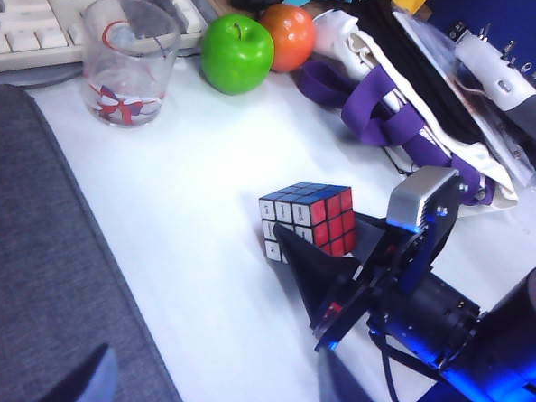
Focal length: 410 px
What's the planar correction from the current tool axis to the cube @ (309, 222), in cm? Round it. The gripper should go 5 cm right and 10 cm down.
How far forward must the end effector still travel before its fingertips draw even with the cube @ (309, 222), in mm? Something like 204 mm.
